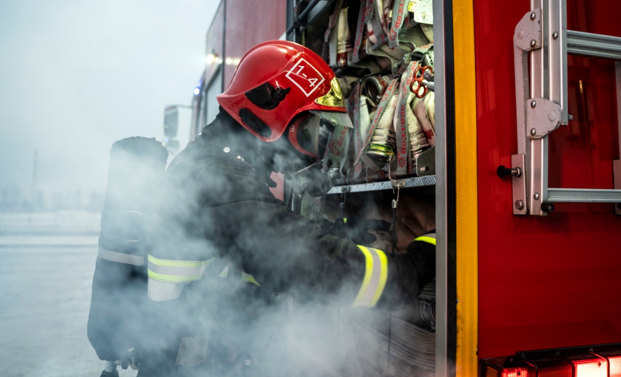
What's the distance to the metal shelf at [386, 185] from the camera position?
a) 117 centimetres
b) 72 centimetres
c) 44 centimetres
a
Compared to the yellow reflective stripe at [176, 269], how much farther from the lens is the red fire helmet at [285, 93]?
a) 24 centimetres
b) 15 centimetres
a
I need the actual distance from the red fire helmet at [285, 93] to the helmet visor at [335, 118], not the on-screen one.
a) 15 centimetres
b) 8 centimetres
a
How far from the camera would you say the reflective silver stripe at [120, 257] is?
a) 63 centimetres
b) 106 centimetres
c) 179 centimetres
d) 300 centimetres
b
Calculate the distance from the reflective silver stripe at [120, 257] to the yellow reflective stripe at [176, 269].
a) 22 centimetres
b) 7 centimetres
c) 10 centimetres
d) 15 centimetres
a
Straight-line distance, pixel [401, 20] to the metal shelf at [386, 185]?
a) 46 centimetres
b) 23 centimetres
a
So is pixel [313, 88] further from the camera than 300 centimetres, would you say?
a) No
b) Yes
a
